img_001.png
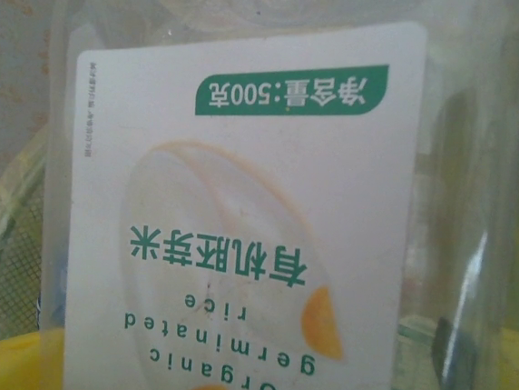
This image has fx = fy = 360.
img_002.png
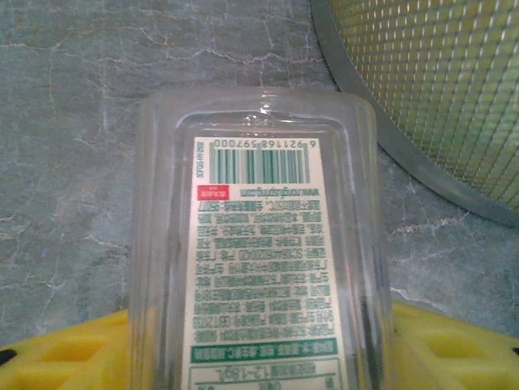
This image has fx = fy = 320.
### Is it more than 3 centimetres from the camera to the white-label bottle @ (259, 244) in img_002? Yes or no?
Yes.

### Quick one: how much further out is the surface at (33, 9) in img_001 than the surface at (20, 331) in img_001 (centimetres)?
9.4 centimetres.

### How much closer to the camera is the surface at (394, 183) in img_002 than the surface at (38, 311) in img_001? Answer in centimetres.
5.4 centimetres.

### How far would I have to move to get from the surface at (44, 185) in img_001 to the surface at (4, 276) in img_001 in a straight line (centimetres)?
4.9 centimetres.

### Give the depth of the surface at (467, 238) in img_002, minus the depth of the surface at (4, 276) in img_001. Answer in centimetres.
-4.2 centimetres.

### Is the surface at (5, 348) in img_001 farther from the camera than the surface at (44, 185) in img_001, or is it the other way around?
The surface at (44, 185) in img_001.

